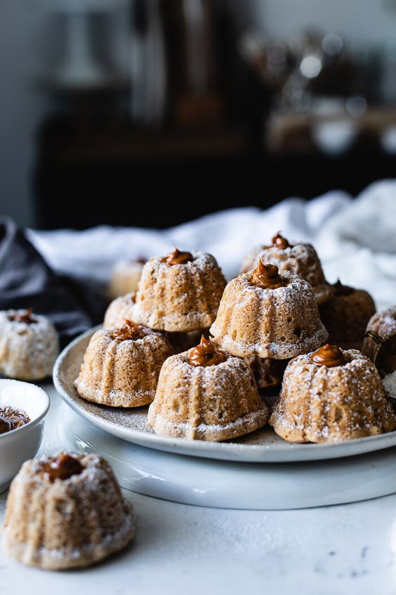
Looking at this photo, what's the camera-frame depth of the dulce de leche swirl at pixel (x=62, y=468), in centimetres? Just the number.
60.6
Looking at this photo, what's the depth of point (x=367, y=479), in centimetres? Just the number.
66.1
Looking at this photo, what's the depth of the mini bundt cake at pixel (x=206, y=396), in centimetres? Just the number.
68.0
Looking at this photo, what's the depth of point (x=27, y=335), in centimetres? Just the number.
85.3
